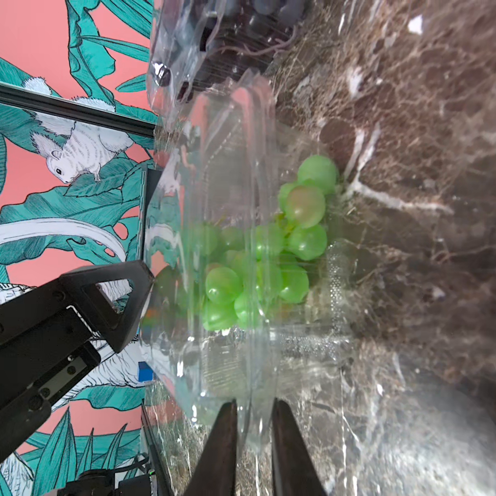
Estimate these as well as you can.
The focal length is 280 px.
Self-check: in my camera frame, up or down to aim at the container located at x=212, y=38?
Answer: Up
teleop check: sideways distance from claw to the container located at x=212, y=38? Answer in cm.
Answer: 2.4 centimeters left
Tell me how far into the scene the container located at x=212, y=38 sits, measured from the camera. Answer in cm.
Answer: Around 15.7 centimeters
